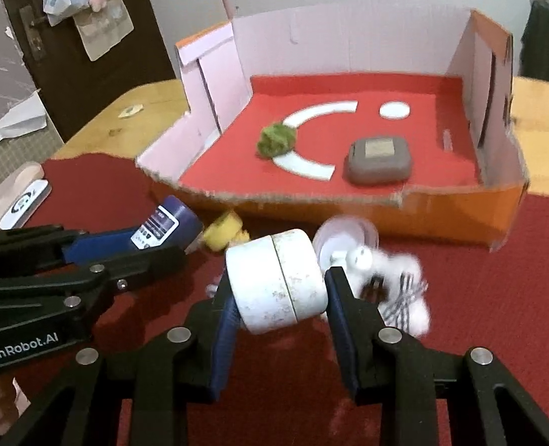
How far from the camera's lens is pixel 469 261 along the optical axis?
0.165 meters

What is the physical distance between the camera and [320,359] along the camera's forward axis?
152 mm

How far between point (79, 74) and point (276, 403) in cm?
149.4

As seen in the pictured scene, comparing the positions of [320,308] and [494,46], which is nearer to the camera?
[320,308]

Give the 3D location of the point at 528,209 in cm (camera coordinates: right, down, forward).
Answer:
(18.8, -0.5, 17.4)

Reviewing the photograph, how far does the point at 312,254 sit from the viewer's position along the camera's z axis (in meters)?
0.106

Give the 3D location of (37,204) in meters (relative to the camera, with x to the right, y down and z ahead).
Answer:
(-0.322, -0.017, 0.331)

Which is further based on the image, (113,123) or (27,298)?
(113,123)

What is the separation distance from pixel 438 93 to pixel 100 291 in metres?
0.350

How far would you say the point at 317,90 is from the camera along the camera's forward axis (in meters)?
0.343

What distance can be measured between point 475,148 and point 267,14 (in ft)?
0.866

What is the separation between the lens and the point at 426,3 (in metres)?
0.875

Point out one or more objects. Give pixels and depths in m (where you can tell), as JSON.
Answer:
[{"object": "white plush toy", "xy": [399, 283], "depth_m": 0.154}, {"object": "clear lid", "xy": [347, 236]}, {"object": "purple bottle", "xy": [166, 228], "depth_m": 0.156}, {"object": "white round jar", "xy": [276, 288], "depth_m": 0.102}]

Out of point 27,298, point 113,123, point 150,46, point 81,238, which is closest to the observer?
point 27,298

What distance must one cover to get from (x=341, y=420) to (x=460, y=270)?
110 millimetres

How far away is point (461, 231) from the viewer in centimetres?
16.4

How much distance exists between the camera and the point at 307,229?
21.3 cm

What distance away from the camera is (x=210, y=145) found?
12.49 inches
